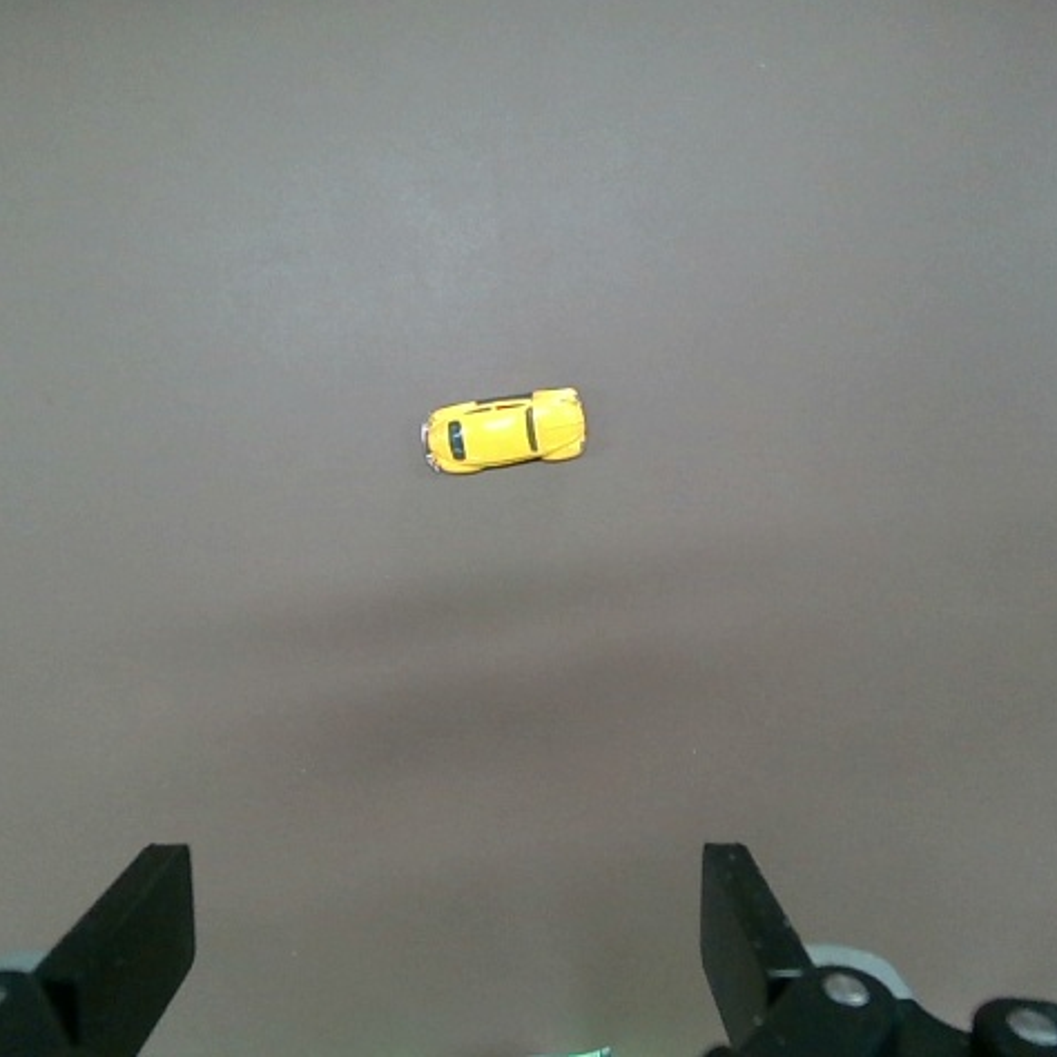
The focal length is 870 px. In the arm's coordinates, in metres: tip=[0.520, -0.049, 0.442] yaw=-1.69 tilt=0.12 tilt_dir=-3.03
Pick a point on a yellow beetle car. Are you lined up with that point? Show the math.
Yellow beetle car: pixel (505, 431)
Where the gripper would land: (471, 491)
Gap right in the picture ≈ 0.023 m
Gap up in the picture ≈ 0.045 m
Picture right, in the arm's axes = (cos(yaw), sin(yaw)) = (cos(-1.69), sin(-1.69)) = (-0.119, -0.993)
Picture up, in the arm's axes = (-sin(yaw), cos(yaw)) = (0.993, -0.119)
Move = gap right × picture right + gap up × picture up = 0.023 × (-0.119, -0.993) + 0.045 × (0.993, -0.119) = (0.042, -0.028) m
Goal = tip + move = (0.520, -0.049) + (0.042, -0.028) = (0.562, -0.077) m
Distance to move = √(0.042² + (-0.028)²) = 0.050 m
Lined up (within 0.02 m)? 0.050 ≥ 0.02, so no
